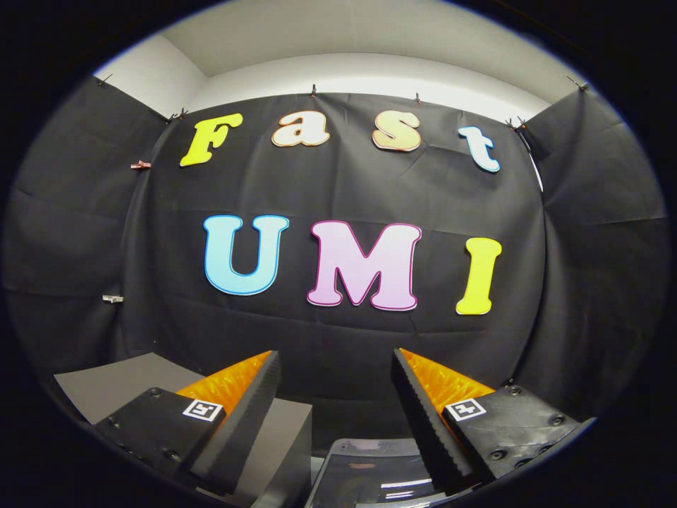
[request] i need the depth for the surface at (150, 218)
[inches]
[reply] 30.5 in.
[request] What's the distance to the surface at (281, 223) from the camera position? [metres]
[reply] 0.785 m.
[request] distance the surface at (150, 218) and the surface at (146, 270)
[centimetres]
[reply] 26.8 cm.
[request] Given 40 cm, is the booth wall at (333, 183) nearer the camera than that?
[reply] No.
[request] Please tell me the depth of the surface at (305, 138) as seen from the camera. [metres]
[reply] 0.814 m.
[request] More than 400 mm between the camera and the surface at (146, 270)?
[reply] Yes.
